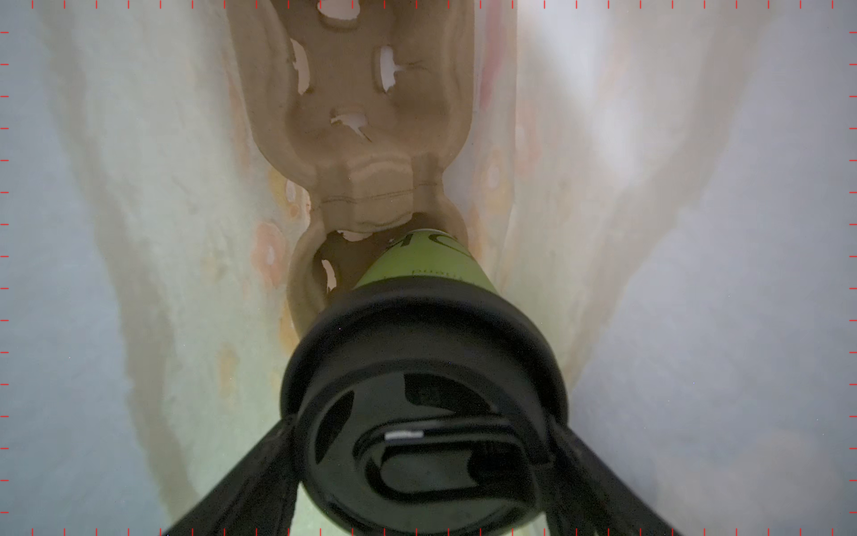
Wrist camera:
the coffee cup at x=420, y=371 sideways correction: 2 mm right
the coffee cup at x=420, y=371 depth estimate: 69 mm
